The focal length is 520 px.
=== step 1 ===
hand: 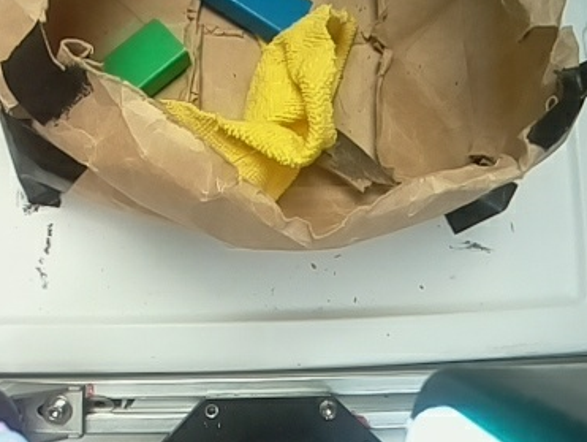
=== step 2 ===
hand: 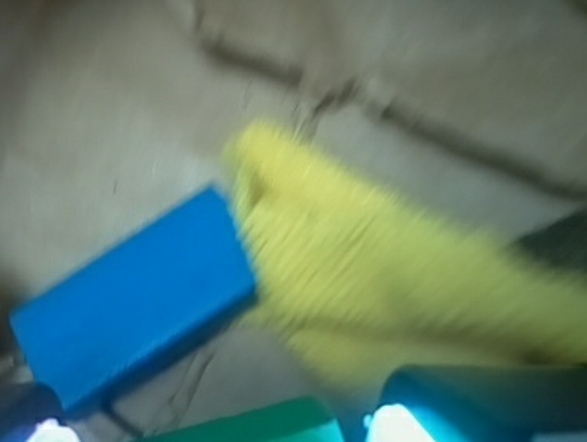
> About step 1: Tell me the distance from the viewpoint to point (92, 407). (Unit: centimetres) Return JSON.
{"answer_cm": 26.8}
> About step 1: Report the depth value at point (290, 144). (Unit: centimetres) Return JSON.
{"answer_cm": 24.4}
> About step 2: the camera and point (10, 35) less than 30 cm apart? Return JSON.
{"answer": true}
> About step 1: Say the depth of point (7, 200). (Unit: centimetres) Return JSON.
{"answer_cm": 27.1}
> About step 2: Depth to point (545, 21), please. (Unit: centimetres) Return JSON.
{"answer_cm": 16.1}
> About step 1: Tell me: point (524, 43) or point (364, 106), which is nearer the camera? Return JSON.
{"answer": "point (524, 43)"}
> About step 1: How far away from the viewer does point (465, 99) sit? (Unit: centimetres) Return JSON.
{"answer_cm": 31.6}
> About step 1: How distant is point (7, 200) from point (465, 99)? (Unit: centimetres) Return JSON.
{"answer_cm": 26.7}
